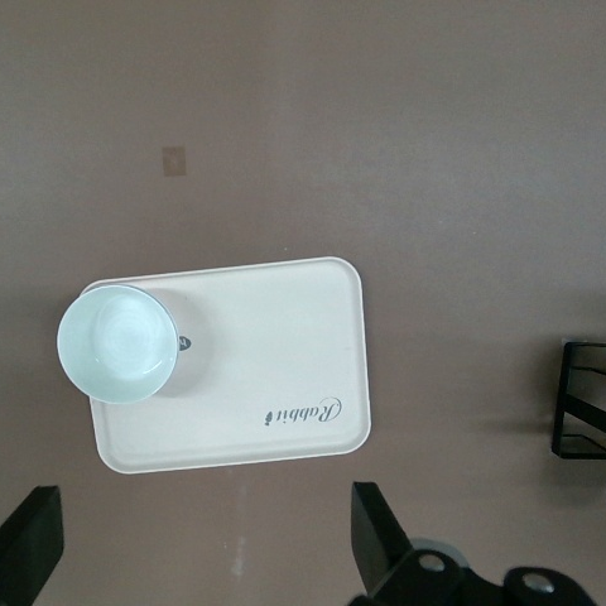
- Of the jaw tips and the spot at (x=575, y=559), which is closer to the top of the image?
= the jaw tips
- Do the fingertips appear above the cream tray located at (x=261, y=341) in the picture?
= no
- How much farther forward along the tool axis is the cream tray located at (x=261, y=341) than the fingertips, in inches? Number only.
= 14.7
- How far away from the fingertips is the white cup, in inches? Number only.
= 14.9
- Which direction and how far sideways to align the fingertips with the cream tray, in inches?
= right by 1.3
